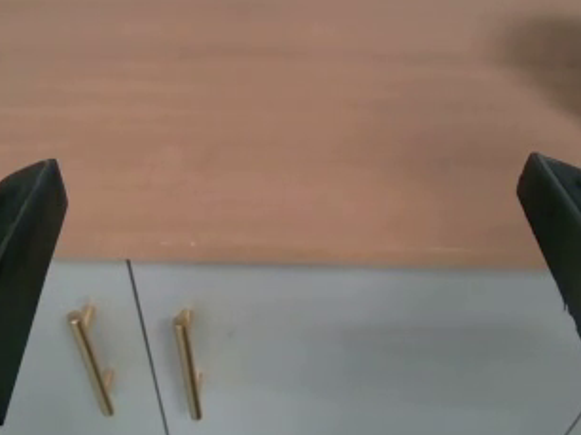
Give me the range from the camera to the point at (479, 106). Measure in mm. approx. 546mm
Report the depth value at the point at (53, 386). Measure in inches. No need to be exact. approx. 23in
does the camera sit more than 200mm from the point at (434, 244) yes
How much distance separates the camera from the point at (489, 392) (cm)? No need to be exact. approx. 58cm
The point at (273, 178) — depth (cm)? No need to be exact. approx. 46cm
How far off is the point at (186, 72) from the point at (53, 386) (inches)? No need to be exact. approx. 13in
